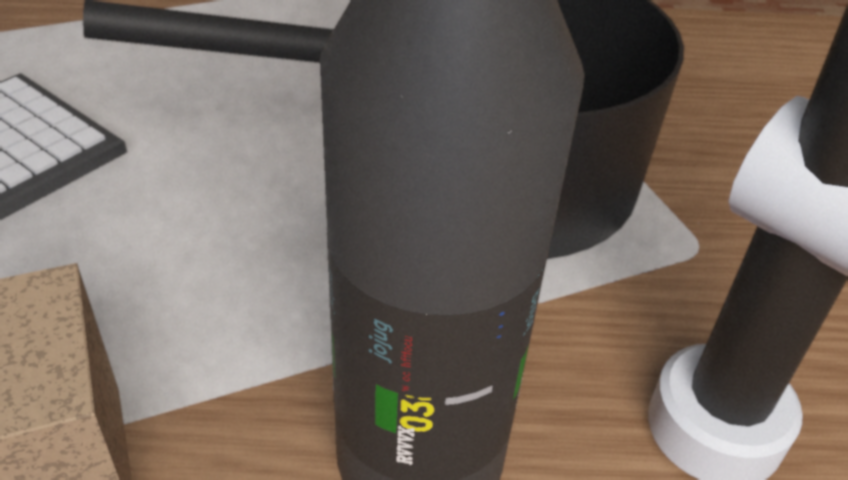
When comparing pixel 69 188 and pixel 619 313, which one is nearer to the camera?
pixel 619 313

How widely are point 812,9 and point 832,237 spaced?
94.60 inches

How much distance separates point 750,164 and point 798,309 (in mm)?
72

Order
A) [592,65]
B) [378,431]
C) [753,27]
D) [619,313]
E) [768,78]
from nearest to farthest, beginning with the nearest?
1. [378,431]
2. [619,313]
3. [592,65]
4. [768,78]
5. [753,27]

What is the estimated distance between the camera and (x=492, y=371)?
0.33 m

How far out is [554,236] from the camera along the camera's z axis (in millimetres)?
533

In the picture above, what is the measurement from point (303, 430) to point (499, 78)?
0.861 feet

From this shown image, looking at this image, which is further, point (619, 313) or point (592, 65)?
point (592, 65)

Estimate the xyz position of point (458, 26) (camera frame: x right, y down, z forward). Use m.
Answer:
(0.010, -0.061, 0.240)

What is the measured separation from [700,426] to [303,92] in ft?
1.34

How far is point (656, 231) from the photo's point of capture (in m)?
0.57

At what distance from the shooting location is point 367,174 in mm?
268

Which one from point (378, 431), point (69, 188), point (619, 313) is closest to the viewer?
point (378, 431)

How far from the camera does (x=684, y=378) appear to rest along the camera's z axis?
438 mm

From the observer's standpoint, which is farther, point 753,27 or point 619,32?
point 753,27

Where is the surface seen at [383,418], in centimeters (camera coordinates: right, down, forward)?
(-1.7, 7.5, 35.2)

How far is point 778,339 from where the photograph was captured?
0.37 m

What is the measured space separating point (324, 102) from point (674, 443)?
0.880 ft

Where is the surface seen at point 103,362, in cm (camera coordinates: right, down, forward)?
(-15.5, 5.9, 40.7)

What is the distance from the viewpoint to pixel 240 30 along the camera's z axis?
49.3 cm

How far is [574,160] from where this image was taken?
490 millimetres

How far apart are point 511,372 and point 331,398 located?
14.5 cm

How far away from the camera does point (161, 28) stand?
1.577ft
